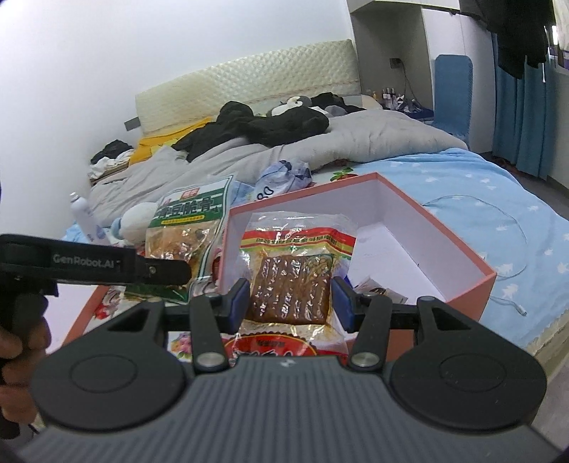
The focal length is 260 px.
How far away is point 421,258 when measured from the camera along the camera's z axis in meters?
0.400

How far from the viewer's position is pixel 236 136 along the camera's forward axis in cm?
103.7

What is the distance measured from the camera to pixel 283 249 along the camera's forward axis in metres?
0.171

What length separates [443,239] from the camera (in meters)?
0.319

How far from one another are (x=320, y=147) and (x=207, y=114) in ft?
4.739

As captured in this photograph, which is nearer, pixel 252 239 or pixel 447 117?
pixel 252 239

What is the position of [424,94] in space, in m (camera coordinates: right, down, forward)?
(1.037, -0.965, 1.674)

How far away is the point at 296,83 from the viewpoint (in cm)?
186.2

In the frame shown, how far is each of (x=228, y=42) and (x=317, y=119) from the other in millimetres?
1356

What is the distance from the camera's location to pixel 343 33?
5.685 ft

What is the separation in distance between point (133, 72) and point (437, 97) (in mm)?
2445

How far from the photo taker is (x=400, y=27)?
1542 mm

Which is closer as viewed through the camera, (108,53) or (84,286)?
(84,286)

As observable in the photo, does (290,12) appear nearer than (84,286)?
No

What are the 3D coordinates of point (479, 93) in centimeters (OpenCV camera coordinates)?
(156.7, -104.0, 155.9)

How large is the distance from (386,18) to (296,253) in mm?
2315

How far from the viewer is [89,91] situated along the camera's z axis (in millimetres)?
1688
